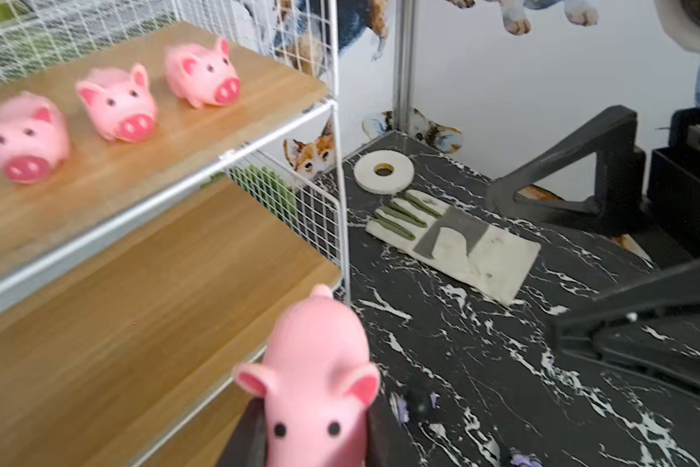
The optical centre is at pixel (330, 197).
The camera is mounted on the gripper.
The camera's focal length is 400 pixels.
Query: What is the position of the pink pig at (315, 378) in centimetres, measured from the camera along the axes x right, y down, z forward?
Result: (-0.1, 3.8, 8.7)
Query: Tell me the coordinates of the white tape roll in the camera's frame of reference, where the axes are x right, y down, z forward, in centimetres.
Result: (13.5, -4.4, 82.3)
